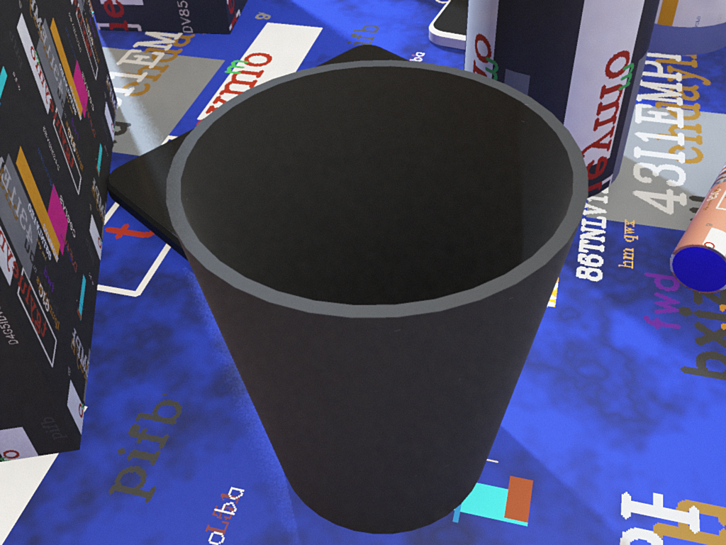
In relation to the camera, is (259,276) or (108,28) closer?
(259,276)

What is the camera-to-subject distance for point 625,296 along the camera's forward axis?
0.915 ft

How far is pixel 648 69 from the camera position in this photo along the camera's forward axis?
0.39 m

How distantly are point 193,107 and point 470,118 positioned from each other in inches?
8.29

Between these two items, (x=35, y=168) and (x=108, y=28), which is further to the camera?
(x=108, y=28)

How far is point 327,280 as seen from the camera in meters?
0.23

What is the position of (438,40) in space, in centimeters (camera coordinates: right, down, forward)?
(3.9, -11.8, 40.7)

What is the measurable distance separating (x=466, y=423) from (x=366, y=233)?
71 mm

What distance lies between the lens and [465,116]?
20.0 cm

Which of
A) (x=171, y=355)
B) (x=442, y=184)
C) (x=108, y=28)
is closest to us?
(x=442, y=184)

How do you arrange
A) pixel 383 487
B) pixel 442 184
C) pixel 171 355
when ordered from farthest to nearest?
pixel 171 355, pixel 442 184, pixel 383 487

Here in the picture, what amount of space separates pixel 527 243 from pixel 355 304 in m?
0.07

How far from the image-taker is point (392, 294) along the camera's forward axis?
241 mm

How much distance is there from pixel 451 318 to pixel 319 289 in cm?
9.7

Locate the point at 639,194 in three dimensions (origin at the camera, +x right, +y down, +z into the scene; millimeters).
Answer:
(111, -31, 319)

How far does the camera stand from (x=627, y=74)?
10.87 inches

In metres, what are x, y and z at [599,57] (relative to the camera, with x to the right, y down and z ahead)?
(0.078, -0.071, 0.265)

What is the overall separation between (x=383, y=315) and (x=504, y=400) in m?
0.06

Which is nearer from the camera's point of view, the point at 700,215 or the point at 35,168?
the point at 35,168

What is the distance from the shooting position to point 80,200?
0.926 ft

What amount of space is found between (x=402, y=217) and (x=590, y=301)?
0.09m

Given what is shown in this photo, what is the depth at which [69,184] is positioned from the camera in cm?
27.0

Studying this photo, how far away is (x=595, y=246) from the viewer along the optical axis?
0.977 feet
